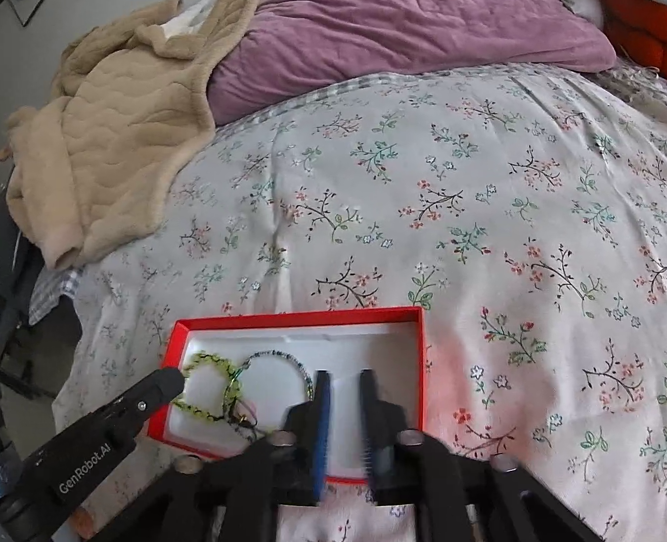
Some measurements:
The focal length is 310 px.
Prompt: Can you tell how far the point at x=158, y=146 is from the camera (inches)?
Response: 18.6 inches from the camera.

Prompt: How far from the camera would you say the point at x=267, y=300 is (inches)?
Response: Roughly 10.1 inches from the viewpoint.

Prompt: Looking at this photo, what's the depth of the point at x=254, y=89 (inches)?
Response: Estimated at 18.2 inches.

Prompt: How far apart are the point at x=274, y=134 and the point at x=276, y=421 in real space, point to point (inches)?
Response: They're about 13.1 inches apart.

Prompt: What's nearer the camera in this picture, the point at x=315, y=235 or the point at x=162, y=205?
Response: The nearer one is the point at x=315, y=235.

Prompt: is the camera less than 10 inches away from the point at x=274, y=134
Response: no

